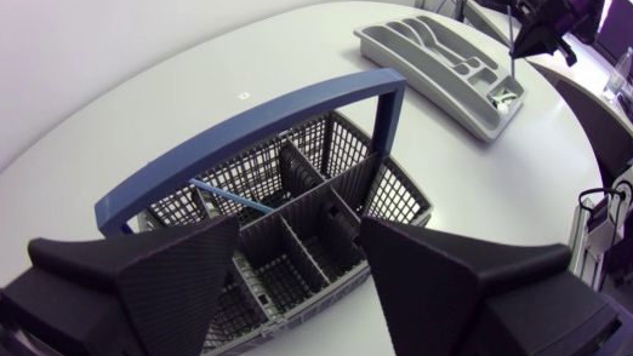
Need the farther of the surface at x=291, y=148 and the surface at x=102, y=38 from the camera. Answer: surface at x=102, y=38
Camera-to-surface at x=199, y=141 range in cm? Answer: 12.2
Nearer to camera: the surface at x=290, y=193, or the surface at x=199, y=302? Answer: surface at x=199, y=302
